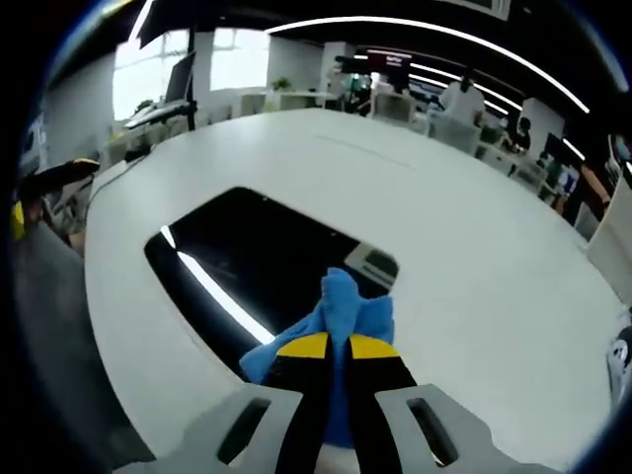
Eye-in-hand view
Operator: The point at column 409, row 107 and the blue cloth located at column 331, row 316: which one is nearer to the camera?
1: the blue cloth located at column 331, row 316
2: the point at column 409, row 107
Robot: 1
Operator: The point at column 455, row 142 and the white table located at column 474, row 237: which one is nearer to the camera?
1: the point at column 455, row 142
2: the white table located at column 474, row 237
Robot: 2
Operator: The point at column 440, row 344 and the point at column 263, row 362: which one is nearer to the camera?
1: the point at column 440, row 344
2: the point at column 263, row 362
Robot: 2
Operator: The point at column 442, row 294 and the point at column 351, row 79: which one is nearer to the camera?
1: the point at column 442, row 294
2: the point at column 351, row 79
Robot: 1
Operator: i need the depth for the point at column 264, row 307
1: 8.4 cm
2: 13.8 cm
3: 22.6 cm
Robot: 2
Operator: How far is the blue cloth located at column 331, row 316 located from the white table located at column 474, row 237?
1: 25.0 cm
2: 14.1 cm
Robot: 1
